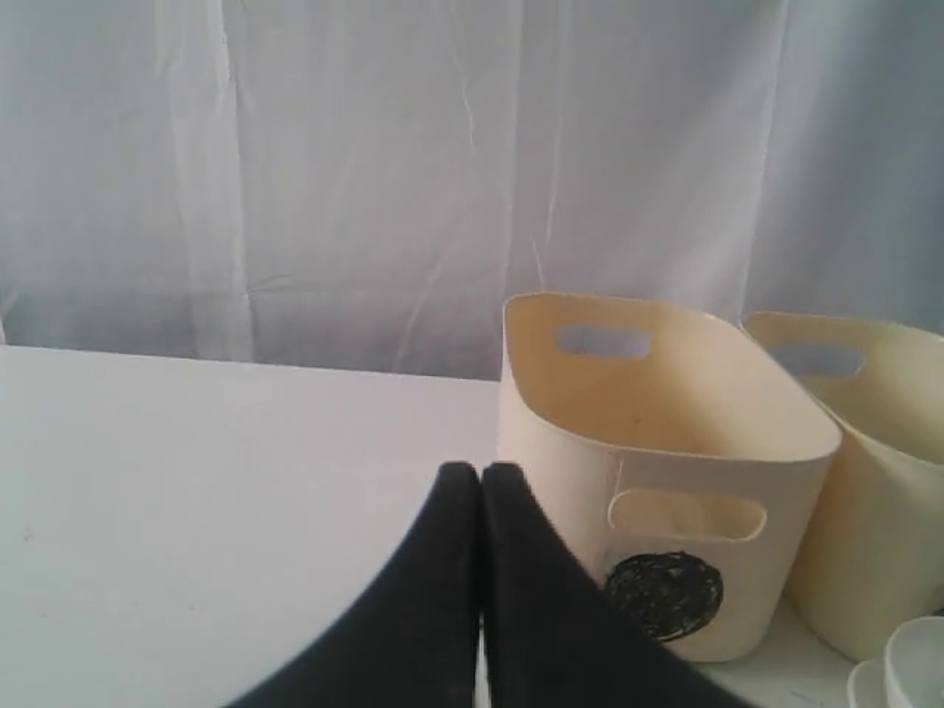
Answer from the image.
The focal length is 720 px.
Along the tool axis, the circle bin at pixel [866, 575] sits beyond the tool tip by 9 in.
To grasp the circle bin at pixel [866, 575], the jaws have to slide right.
